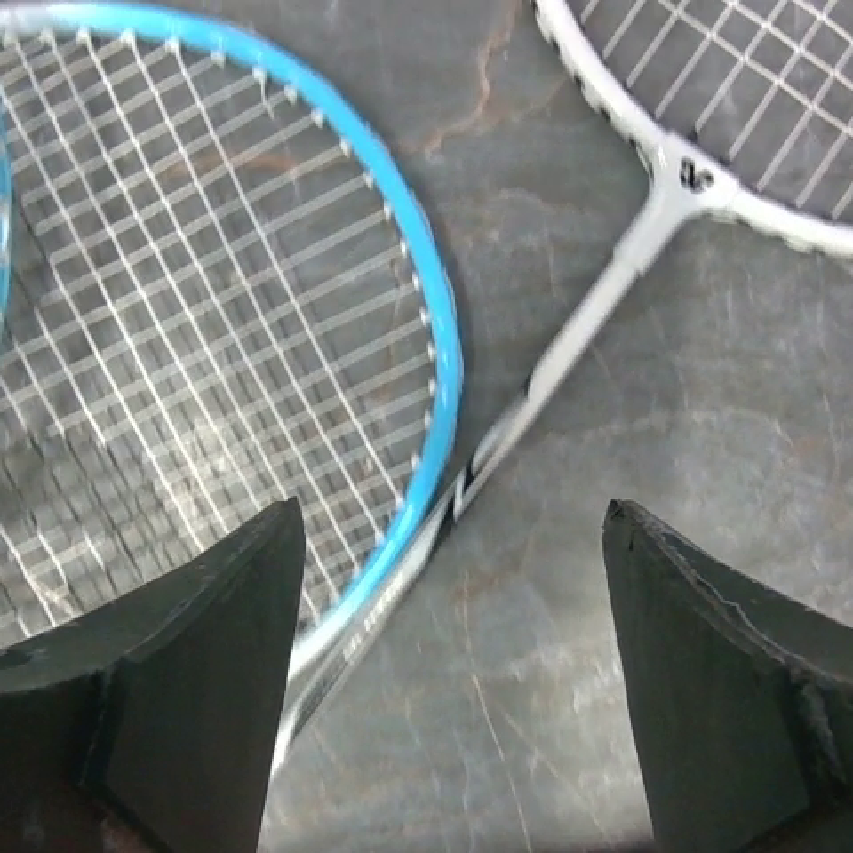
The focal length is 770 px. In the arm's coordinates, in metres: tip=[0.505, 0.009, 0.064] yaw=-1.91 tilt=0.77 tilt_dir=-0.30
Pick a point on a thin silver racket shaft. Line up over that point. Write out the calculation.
Thin silver racket shaft: at (672, 205)
Spot straight below the gripper: (464, 470)
Error right in the picture ≈ 0.050 m
Error up in the picture ≈ 0.065 m
Picture right, in the arm's axes = (cos(yaw), sin(yaw)) = (cos(-1.91), sin(-1.91)) = (-0.333, -0.943)
Picture up, in the arm's axes = (-sin(yaw), cos(yaw)) = (0.943, -0.333)
Move = error right * picture right + error up * picture up = 0.050 * (-0.333, -0.943) + 0.065 * (0.943, -0.333) = (0.045, -0.069) m
Target = tip + move = (0.505, 0.009) + (0.045, -0.069) = (0.550, -0.060) m
Length of the move = sqrt(0.045^2 + (-0.069)^2) = 0.082 m
Lined up before the move (within 0.02 m)? 0.082 >= 0.02, so no
